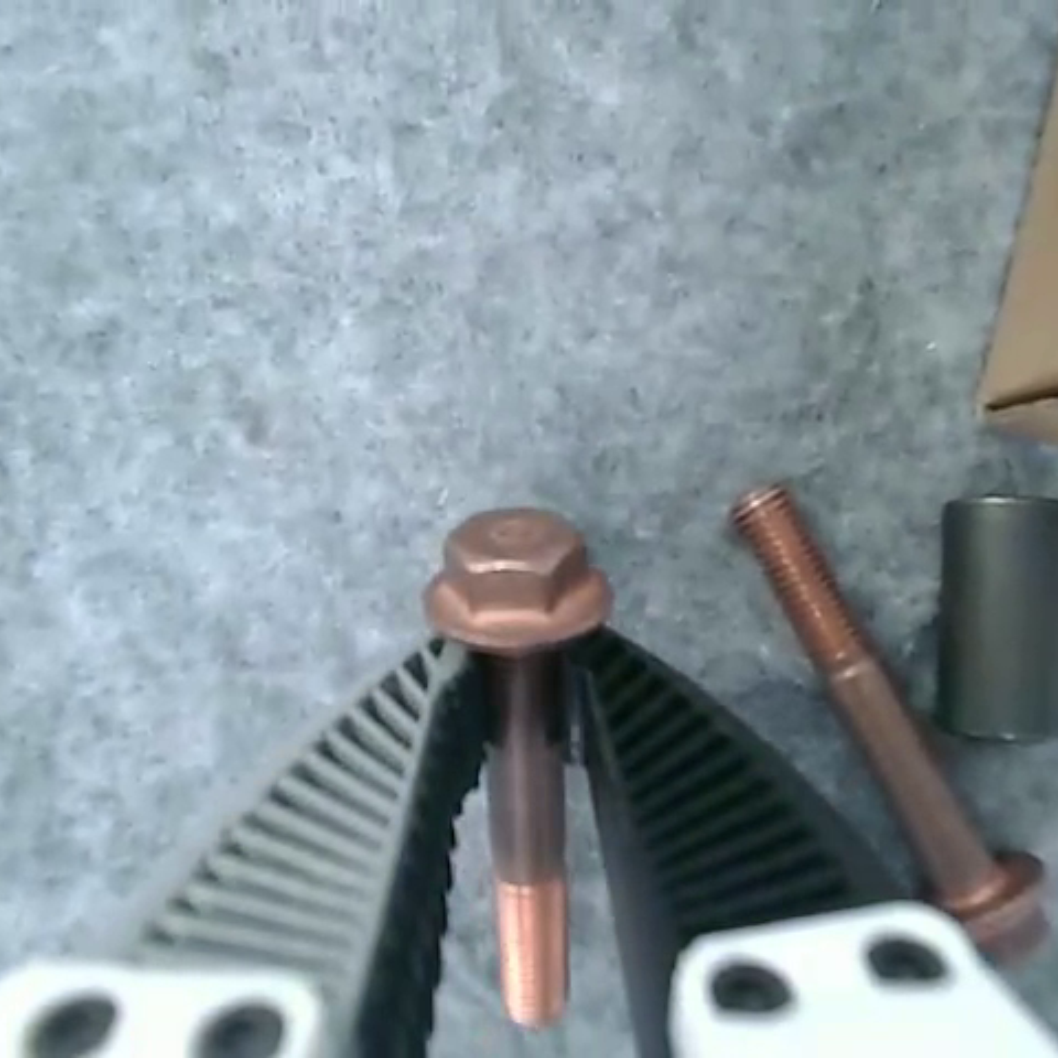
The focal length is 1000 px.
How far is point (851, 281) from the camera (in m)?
0.159
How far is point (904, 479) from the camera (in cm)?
15.9
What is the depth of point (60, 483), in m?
0.156
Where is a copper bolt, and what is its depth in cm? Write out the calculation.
Pixel: (990, 891)
Edge pixels: (732, 509), (1031, 946)
Apparent size = √((1031 - 732)² + (946 - 509)²) = 529 px
Physical size ≈ 7.8 cm
Depth = focal length · physical size / apparent size = 1000 · 7.8 / 529 = 14.7 cm
